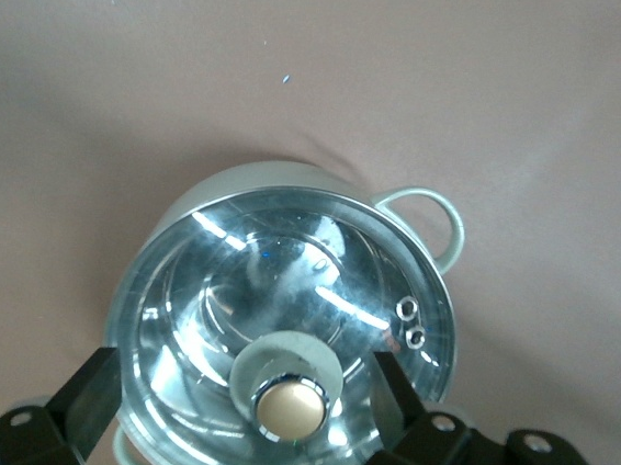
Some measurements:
* **the handle near x=447, y=260 side-to-side offset from the jaws:** 132 mm to the right
* **required lateral move for the tan knob near x=290, y=410:** right
* **the tan knob near x=290, y=410 vertical offset from gripper line, tool frame:** 52 mm down
